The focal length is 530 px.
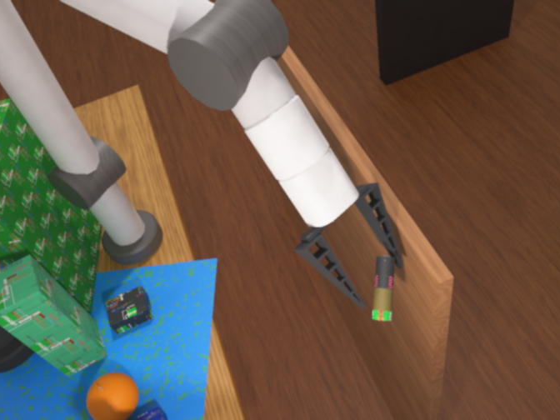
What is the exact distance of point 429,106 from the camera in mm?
2029

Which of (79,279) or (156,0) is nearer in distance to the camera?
(156,0)

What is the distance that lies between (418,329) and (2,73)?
24.36 inches

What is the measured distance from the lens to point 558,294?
1.457 m

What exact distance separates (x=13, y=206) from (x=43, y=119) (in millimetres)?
136

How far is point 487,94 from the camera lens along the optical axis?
2007 millimetres

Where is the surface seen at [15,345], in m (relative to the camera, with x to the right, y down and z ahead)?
(-0.425, 0.218, 0.878)

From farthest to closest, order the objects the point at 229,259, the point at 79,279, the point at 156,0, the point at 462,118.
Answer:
the point at 462,118, the point at 229,259, the point at 79,279, the point at 156,0

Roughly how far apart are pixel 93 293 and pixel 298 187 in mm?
573

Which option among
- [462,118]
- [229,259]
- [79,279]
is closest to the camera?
[79,279]

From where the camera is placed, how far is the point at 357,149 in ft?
2.282

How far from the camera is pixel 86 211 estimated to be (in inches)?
39.26

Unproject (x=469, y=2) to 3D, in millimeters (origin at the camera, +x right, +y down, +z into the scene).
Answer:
(722, -791, 1997)

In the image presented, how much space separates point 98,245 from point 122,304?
17.6 cm

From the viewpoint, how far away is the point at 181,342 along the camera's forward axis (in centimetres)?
86.0

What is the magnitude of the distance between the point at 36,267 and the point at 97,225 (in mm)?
280

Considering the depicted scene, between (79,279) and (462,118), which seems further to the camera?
(462,118)

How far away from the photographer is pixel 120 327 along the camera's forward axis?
883 mm

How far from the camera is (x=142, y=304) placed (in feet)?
2.892

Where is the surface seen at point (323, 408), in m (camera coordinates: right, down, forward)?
(0.116, 0.522, 1.395)

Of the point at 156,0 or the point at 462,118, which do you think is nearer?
the point at 156,0

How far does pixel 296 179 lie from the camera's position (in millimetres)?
525

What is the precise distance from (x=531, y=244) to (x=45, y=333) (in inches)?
53.26
